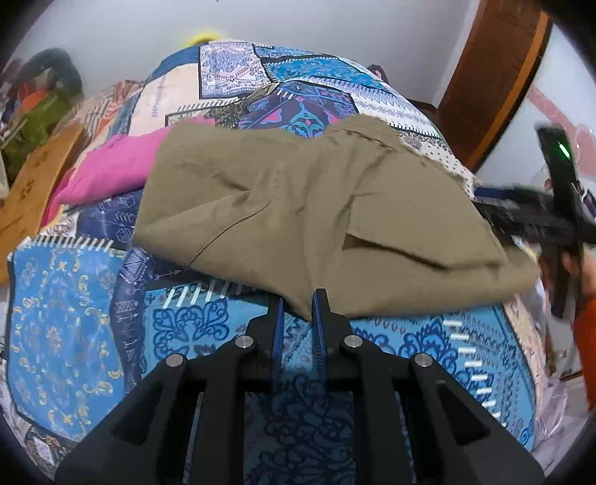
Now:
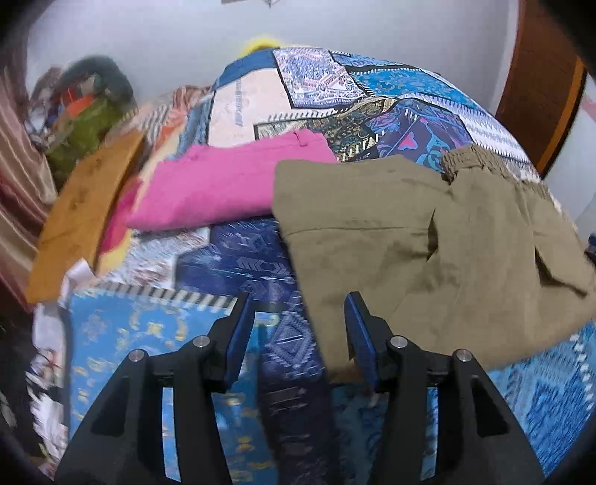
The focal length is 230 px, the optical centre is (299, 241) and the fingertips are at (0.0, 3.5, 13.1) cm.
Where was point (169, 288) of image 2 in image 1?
[73, 236]
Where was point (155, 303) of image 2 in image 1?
[64, 248]
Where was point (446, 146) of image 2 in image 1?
[314, 117]
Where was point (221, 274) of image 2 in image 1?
[104, 223]
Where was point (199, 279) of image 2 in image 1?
[91, 228]
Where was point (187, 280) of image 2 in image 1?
[84, 229]
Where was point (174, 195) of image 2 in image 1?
[91, 175]
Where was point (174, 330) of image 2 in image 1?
[73, 264]
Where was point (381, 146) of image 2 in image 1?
[243, 122]
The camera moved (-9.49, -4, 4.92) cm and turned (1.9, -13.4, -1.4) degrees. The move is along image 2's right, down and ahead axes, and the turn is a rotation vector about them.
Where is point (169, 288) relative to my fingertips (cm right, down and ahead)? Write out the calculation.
In image 1: (73, 236)
Lens distortion: too large to triangulate
Estimated depth ≈ 14.9 cm
Right of the camera ≈ -9.7 cm
Down from the camera ≈ 3.5 cm
From the fingertips = (right, down, depth) - fingertips = (-9.7, 3.5, 14.9) - (0.0, 3.5, 13.1) = (-9.7, 0.0, 1.8) cm
Between the fingers? no
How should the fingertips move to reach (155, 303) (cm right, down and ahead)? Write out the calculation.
In image 1: (64, 248)
Lens distortion: too large to triangulate
Estimated depth ≈ 14.4 cm
Right of the camera ≈ -10.9 cm
Down from the camera ≈ 4.7 cm
From the fingertips = (right, down, depth) - fingertips = (-10.9, 4.7, 14.4) - (0.0, 3.5, 13.1) = (-10.9, 1.2, 1.3) cm
Between the fingers? no
